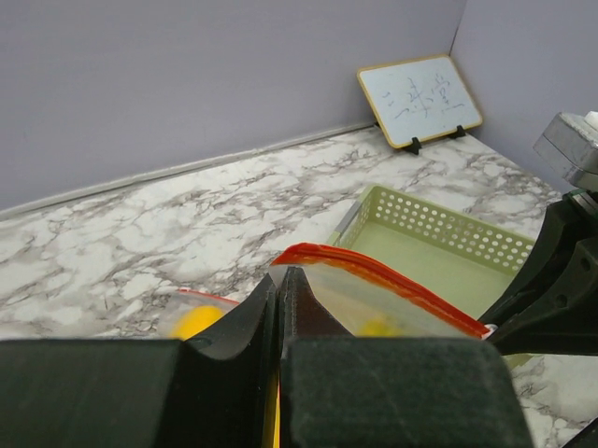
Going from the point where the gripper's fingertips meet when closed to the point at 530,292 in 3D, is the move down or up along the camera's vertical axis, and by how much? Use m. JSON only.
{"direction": "down", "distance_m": 0.025}

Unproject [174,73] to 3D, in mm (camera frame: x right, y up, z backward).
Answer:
(-235, 286, -667)

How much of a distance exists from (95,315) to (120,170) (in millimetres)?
336

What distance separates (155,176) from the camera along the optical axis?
2.494 feet

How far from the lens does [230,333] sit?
0.262 feet

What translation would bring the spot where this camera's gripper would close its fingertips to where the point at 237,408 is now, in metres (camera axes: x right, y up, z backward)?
(-0.002, -0.008, 0.095)

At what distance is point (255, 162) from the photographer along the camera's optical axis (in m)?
0.803

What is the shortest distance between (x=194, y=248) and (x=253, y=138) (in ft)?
1.110

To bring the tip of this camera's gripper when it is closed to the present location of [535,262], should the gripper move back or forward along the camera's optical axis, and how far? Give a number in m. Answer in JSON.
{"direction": "forward", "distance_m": 0.094}

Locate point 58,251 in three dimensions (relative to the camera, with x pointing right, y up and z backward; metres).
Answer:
(-0.403, -0.037, -0.599)

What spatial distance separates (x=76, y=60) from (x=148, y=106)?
13.2 centimetres

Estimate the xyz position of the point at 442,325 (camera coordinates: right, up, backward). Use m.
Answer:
(0.092, -0.063, -0.239)

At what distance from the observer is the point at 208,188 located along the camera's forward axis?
733mm

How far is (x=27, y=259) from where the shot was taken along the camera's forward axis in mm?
585

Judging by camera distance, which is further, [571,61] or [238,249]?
[571,61]

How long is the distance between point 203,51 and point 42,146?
0.331 meters

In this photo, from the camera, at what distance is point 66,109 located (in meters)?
0.622

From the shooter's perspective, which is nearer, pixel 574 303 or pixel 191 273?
pixel 574 303

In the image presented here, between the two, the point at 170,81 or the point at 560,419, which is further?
the point at 170,81

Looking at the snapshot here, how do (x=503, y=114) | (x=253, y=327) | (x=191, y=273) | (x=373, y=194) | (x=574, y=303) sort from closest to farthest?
(x=253, y=327) → (x=574, y=303) → (x=191, y=273) → (x=373, y=194) → (x=503, y=114)

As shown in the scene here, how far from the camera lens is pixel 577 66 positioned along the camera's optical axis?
2.349 ft

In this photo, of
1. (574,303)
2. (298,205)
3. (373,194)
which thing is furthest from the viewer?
(298,205)

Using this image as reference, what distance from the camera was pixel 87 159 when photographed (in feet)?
2.270

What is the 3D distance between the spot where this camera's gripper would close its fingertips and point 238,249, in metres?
0.480

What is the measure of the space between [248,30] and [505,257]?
1.985 feet

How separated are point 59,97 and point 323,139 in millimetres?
541

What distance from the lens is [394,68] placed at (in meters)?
0.887
